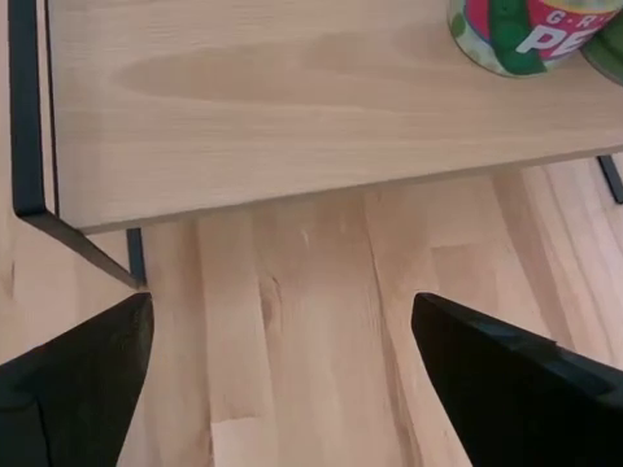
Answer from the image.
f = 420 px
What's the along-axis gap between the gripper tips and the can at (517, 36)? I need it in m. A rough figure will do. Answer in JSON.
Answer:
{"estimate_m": 0.11}
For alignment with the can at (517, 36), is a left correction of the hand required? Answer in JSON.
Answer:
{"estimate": false}
